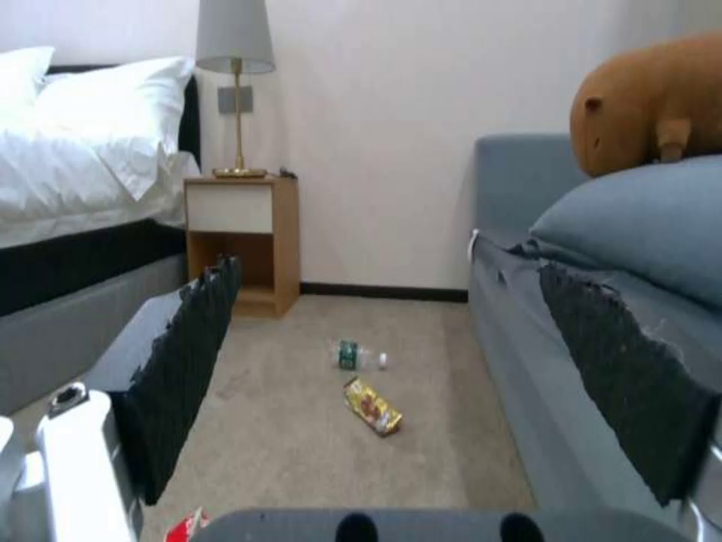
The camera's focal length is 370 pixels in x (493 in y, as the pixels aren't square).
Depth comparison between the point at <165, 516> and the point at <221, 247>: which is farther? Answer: the point at <221, 247>
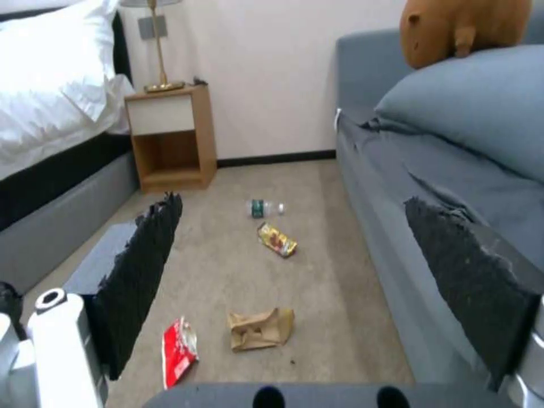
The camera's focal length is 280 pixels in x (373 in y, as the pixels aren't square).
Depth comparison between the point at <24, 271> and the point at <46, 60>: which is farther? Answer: the point at <46, 60>
